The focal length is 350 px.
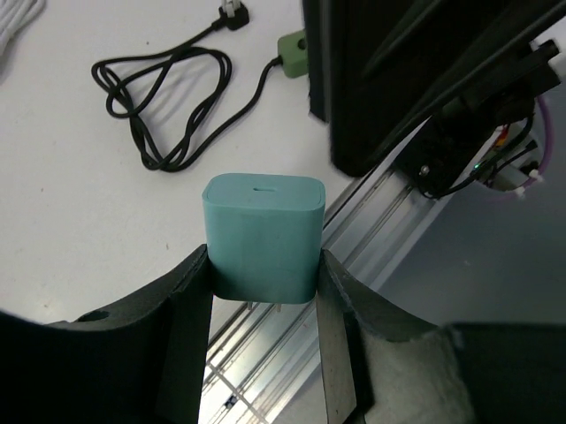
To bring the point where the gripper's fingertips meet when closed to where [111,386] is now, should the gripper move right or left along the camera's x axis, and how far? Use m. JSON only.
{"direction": "left", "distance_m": 0.023}

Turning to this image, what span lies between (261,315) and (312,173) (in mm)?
177

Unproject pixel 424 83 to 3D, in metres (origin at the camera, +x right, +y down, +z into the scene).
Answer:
(0.044, -0.040, 0.105)

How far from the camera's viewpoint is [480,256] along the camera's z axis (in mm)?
384

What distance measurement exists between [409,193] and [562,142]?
0.659ft

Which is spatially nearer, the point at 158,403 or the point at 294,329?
the point at 158,403

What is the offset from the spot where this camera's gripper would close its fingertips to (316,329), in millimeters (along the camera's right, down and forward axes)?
(42, 105, 219)

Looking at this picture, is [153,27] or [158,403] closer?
[158,403]

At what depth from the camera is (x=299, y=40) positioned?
0.443 meters

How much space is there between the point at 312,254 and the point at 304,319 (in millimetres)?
268

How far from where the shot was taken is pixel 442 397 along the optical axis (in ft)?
0.131

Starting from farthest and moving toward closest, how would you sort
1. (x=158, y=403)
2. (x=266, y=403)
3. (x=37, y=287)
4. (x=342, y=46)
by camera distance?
(x=37, y=287), (x=266, y=403), (x=342, y=46), (x=158, y=403)

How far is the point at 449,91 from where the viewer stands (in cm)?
10.2

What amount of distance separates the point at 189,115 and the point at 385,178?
260mm

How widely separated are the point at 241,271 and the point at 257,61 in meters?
0.413

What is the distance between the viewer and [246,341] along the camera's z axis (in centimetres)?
36.7

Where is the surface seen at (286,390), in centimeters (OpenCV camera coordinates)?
(0.5, 18.1, 35.2)

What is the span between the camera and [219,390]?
354 millimetres

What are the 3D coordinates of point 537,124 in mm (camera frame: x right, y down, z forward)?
(318, -111, 425)

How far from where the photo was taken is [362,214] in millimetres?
405

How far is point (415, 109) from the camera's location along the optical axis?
109mm

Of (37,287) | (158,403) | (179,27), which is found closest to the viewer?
(158,403)

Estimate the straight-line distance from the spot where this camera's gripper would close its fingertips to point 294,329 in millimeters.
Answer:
245

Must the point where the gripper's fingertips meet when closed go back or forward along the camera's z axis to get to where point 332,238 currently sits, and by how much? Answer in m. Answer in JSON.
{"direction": "forward", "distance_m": 0.248}

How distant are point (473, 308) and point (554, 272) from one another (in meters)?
0.101

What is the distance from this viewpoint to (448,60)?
0.101 m
